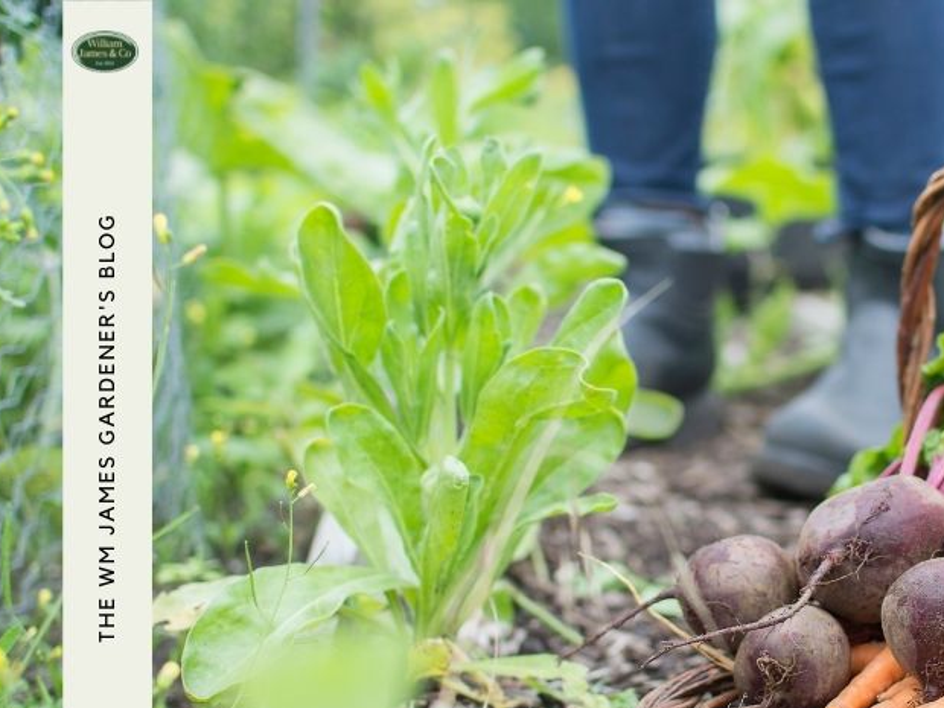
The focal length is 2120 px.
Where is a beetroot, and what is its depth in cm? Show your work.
Position in the image: (871, 542)
Opposite edges: (804, 588), (937, 491)
Apparent size = sqrt((937 - 804)^2 + (588 - 491)^2) = 165 px
Physical size: about 8.8 cm
Depth = focal length * physical size / apparent size = 2120 * 8.8 / 165 = 113.1 cm
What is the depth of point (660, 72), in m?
1.732
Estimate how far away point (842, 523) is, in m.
1.136
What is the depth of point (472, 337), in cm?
121.4
